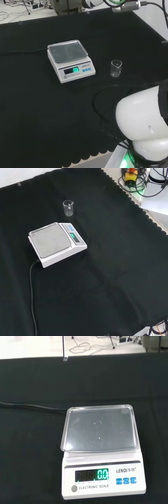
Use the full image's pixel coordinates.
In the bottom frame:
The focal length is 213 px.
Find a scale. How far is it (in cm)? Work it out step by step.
Pixel: (102, 453)
Edge pixels: (64, 453), (140, 448)
Span in pixels = √((140 − 64)² + (453 − 448)²) = 76 px
True span ≈ 18.3 cm
Depth = focal length × true span ÷ span in pixels = 213 × 18.3 ÷ 76 = 51.3 cm
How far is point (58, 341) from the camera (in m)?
2.77
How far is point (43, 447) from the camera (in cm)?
59.9
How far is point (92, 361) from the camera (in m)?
0.94
